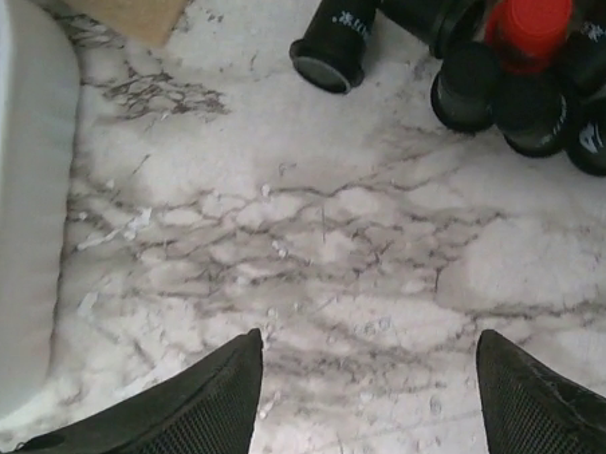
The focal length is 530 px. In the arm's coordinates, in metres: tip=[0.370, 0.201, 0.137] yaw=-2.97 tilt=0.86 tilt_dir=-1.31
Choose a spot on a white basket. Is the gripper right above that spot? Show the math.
White basket: pixel (0, 328)
Where the gripper would land: (393, 314)
Gap right in the picture: about -0.175 m
Gap up in the picture: about -0.003 m
Picture right, in the arm's axes = (cos(yaw), sin(yaw)) = (cos(-2.97), sin(-2.97)) = (-0.985, -0.171)
Picture up, in the arm's axes = (-sin(yaw), cos(yaw)) = (0.171, -0.985)
Move = gap right * picture right + gap up * picture up = -0.175 * (-0.985, -0.171) + (-0.003) * (0.171, -0.985) = (0.172, 0.033) m
New position = tip + move = (0.370, 0.201) + (0.172, 0.033) = (0.542, 0.234) m
Distance to move = sqrt(0.172^2 + 0.033^2) = 0.175 m
Lined up (within 0.02 m)? 0.175 >= 0.02, so no
